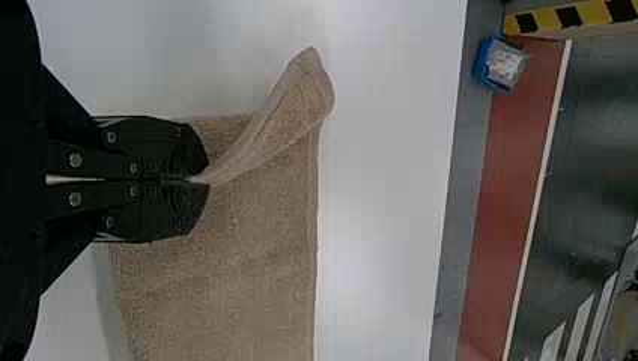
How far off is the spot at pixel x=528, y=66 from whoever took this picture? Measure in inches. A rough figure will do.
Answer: 80
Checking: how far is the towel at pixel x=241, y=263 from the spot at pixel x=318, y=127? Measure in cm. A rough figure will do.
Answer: 13
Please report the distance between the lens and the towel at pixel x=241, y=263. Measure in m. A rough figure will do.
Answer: 0.27
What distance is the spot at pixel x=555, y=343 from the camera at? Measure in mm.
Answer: 3797
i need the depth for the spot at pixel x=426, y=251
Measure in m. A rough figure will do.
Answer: 0.43
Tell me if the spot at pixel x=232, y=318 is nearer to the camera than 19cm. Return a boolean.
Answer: false
